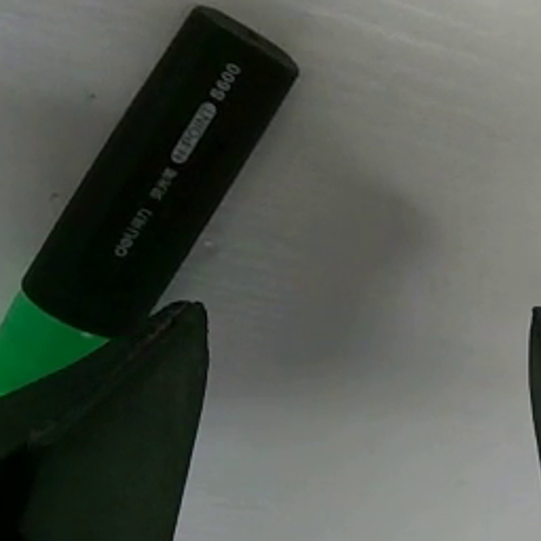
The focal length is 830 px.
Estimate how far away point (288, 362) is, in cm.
21.3
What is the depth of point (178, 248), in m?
0.177
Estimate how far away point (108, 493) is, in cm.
10.1
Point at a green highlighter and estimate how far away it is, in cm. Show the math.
Pixel: (187, 136)
Edge pixels: (78, 190), (183, 257)
Apparent span = √((183 − 78)² + (257 − 190)²) = 125 px
Actual span ≈ 2.5 cm
Distance from the camera = focal length × actual span ÷ apparent span = 830 × 2.5 ÷ 125 = 16.6 cm
